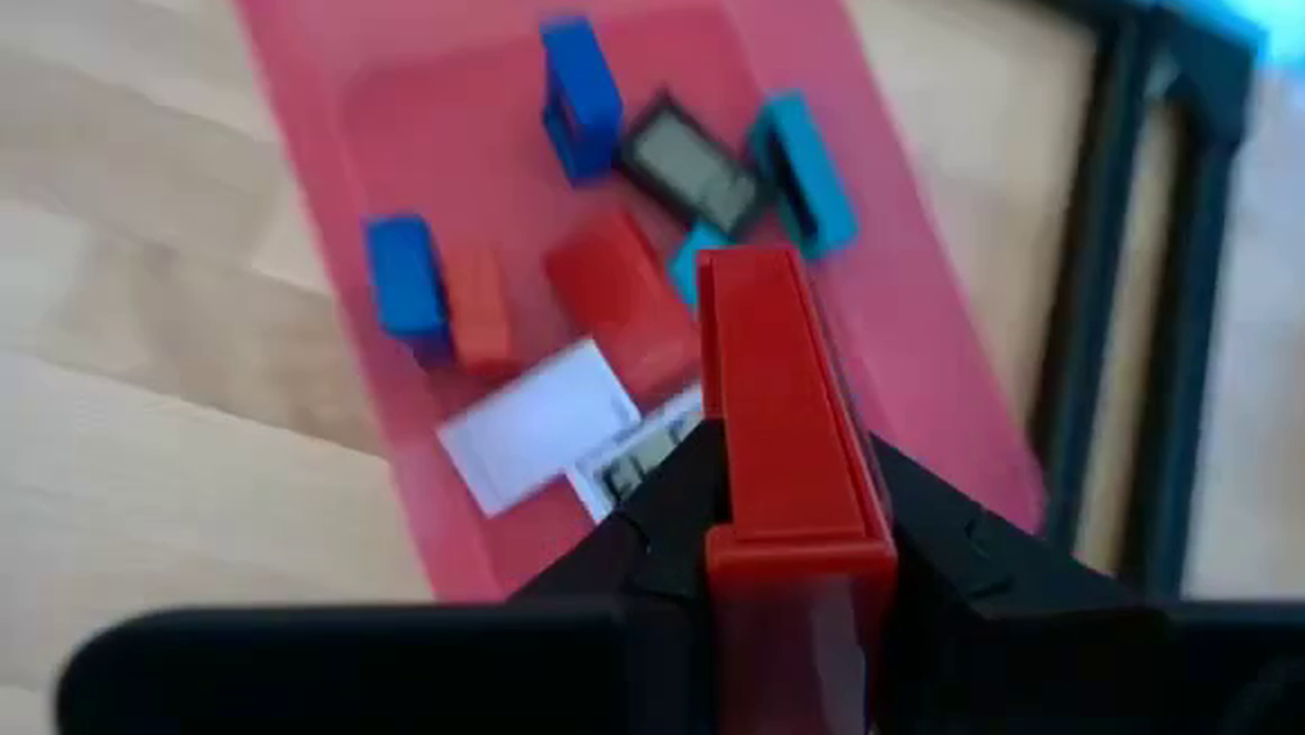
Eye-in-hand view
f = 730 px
Question: Seen from the camera, which is farther off, the black block seen at column 681, row 151 or the small red-orange block seen at column 479, row 302?
[a] the small red-orange block [b] the black block
Answer: [b] the black block

Question: What's the actual width across the teal block seen at column 800, row 174?
[a] 1.3 cm [b] 2.5 cm [c] 9.5 cm [d] 4.9 cm
Answer: [b] 2.5 cm

Question: I need the length of the teal block seen at column 800, row 174.
[a] 3.3 cm [b] 1.7 cm [c] 6.3 cm
Answer: [c] 6.3 cm

Question: How far away from the viewer does the white block seen at column 540, row 425 sit?
[a] 25.1 cm [b] 36.3 cm
Answer: [a] 25.1 cm

